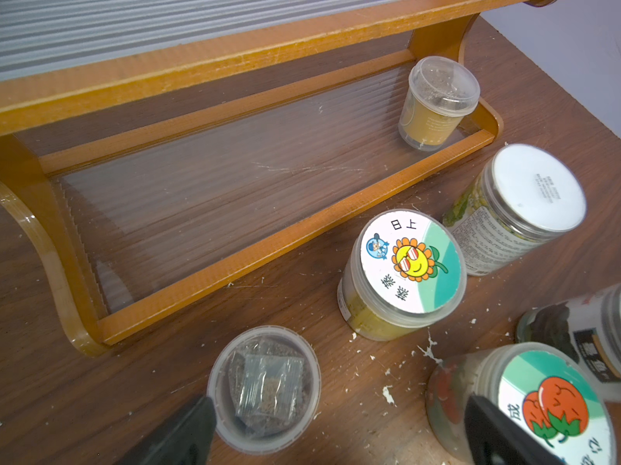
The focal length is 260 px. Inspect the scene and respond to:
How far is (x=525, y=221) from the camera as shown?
196mm

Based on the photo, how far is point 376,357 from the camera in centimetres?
23.1

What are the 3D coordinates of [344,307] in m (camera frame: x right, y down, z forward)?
(0.031, 0.064, 0.230)

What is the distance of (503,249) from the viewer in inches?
8.73

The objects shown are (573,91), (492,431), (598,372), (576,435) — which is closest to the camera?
(492,431)

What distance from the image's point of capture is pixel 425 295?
0.562 feet

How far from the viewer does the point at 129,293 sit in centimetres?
24.1

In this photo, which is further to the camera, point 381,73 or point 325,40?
point 381,73

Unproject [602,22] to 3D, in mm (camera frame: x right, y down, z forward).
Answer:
(491, -333, 419)

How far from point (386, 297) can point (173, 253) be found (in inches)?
7.97

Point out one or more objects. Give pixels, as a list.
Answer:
- small flat clear tub (264,388)

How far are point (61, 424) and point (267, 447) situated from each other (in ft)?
0.541

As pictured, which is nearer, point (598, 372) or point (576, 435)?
point (576, 435)

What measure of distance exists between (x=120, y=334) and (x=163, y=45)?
7.46 inches

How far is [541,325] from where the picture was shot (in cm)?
22.6

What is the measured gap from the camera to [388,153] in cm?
34.2

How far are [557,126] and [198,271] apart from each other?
57.7 centimetres

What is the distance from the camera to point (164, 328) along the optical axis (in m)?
0.233
